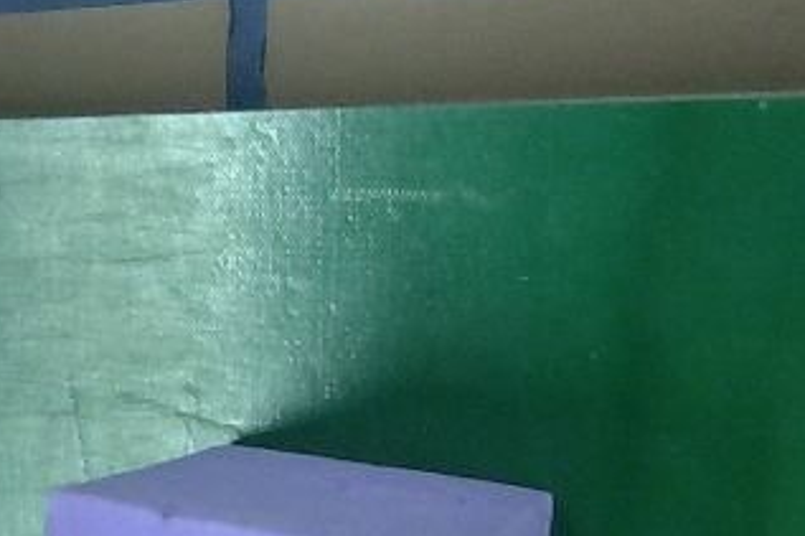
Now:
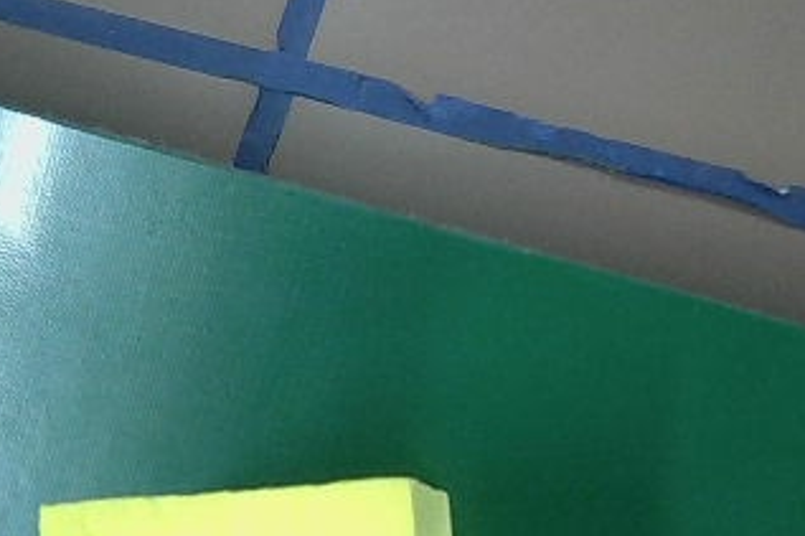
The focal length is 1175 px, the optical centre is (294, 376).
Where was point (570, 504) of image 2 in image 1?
[674, 385]
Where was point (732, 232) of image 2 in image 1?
out of view
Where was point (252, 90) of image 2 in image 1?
[222, 2]
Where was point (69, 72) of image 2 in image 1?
[35, 48]
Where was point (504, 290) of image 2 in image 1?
[528, 158]
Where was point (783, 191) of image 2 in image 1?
out of view
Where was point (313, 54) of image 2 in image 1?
out of view
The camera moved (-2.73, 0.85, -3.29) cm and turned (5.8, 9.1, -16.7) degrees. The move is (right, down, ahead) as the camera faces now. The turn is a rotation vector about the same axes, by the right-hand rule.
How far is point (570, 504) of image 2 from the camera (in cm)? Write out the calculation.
In image 1: (674, 385)
Lens distortion: small
With the camera's turn undone = (674, 385) rotated by (-5.8, -9.1, 16.7) degrees = (447, 580)
Disparity in x = 447 - 570 = -123 px
Pixels from centre = 447 - 294 = 153 px
Depth = (focal length · move right - pixels from centre · move ahead) / disparity = (1175 · (-2.73) - 153 · (-3.29)) / (-123) = (-3207.75 - (-503.37)) / (-123) = -2704.38 / (-123) = 22.0 cm
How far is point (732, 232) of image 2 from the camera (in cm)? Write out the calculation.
In image 1: out of view, so can't triangulate
Depth ≈ 28.6 cm
